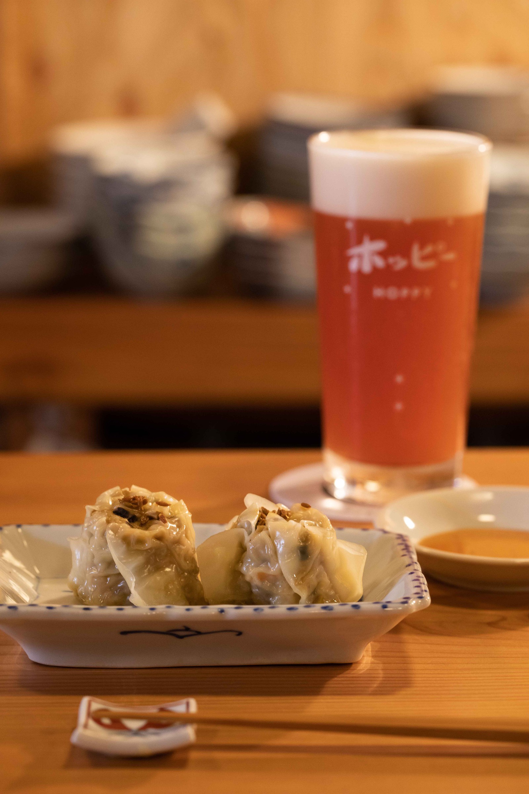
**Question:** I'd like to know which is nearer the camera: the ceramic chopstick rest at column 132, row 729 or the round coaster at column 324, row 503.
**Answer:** ceramic chopstick rest

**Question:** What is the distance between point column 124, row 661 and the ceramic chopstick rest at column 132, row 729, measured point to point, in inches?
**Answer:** 1.6

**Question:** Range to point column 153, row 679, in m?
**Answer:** 0.480

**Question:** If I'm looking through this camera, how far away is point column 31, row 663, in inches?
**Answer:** 19.3

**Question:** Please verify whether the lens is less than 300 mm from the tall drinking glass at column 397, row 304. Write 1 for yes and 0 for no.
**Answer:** 0

